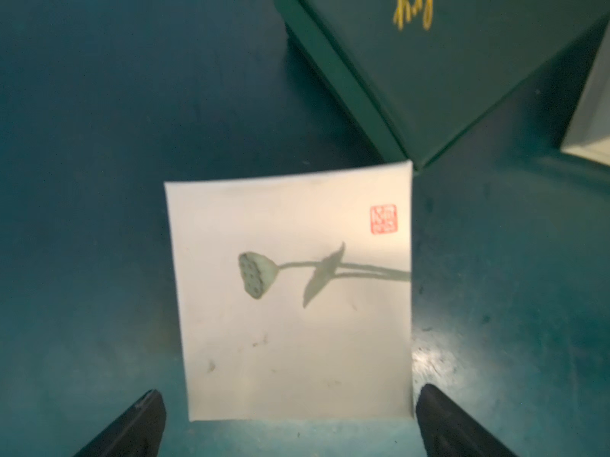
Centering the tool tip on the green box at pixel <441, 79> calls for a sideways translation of 1.9 inches right.
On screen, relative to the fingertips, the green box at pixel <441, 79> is higher.
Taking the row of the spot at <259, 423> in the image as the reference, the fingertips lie above it.
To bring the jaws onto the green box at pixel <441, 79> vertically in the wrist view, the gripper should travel 3.7 inches up.
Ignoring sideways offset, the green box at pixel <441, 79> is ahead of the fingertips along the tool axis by 1.3 inches.
